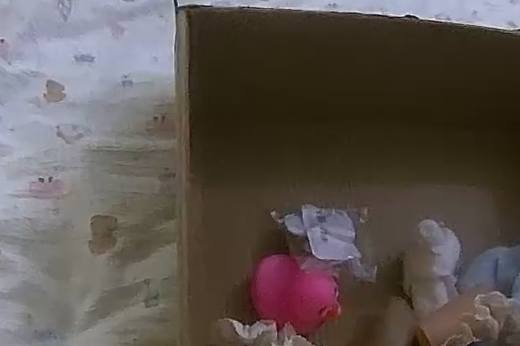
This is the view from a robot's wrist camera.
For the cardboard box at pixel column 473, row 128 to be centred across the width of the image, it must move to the left.
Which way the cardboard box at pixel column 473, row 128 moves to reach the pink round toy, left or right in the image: left.
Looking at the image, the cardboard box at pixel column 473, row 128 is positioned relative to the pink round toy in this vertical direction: up.
